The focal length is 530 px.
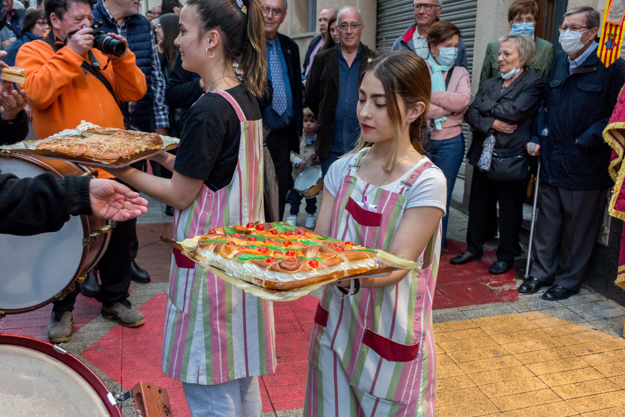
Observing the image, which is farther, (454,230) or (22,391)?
(454,230)

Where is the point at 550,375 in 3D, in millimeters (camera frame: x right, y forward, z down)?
(1514, 3373, 1061)

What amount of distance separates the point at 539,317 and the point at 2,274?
371 cm

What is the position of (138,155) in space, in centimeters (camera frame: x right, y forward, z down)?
(-78, 239, -24)

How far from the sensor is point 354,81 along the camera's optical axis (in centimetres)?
541

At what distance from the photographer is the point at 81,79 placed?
332 centimetres

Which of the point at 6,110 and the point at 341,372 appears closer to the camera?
the point at 341,372

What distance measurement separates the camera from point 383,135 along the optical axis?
2010 mm

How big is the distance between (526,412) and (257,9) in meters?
2.59

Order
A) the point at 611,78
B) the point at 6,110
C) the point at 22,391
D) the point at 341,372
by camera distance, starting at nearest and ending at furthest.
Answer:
the point at 22,391 → the point at 341,372 → the point at 6,110 → the point at 611,78

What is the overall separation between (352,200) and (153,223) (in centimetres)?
522

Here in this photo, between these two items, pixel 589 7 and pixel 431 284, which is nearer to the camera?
pixel 431 284

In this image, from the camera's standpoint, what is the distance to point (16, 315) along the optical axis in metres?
4.07

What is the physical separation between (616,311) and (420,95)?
129 inches

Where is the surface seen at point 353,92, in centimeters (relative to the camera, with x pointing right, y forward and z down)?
(42, 542, -118)

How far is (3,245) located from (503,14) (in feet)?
18.6

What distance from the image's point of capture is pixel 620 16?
152 inches

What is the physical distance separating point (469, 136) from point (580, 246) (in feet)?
7.12

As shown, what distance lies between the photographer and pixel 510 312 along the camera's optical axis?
4.28 m

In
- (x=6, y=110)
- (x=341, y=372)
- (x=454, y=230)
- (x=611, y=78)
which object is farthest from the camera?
(x=454, y=230)

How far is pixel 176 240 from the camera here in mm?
2307

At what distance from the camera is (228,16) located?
223 centimetres

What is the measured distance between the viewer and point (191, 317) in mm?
2178
